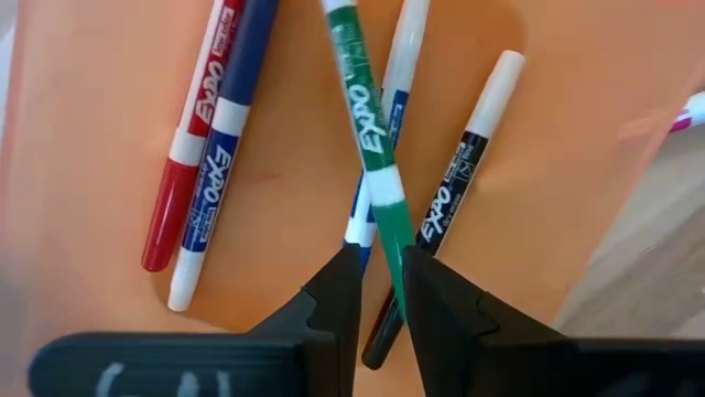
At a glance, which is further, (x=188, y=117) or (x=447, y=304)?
(x=188, y=117)

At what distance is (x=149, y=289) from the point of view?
15.1 centimetres

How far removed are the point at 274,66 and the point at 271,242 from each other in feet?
0.222

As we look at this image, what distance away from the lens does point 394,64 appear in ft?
0.402

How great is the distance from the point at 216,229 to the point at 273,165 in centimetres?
3.6

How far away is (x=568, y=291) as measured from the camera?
0.507 feet

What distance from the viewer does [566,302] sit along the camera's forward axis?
15.6cm

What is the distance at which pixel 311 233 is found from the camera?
14.6cm

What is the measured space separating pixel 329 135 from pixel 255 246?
0.180 feet

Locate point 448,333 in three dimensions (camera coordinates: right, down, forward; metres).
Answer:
(0.018, 0.026, 0.070)

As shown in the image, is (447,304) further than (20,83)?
No

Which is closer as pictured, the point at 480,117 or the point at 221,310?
the point at 480,117

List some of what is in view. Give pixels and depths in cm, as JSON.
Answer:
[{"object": "green marker", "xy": [369, 156], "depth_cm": 11.0}]

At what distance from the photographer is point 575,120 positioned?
5.34 inches

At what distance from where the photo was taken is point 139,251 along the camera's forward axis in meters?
0.147

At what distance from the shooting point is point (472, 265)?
0.150m

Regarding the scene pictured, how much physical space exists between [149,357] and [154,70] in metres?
0.125

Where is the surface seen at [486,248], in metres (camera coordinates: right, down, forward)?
(0.055, 0.019, 0.149)
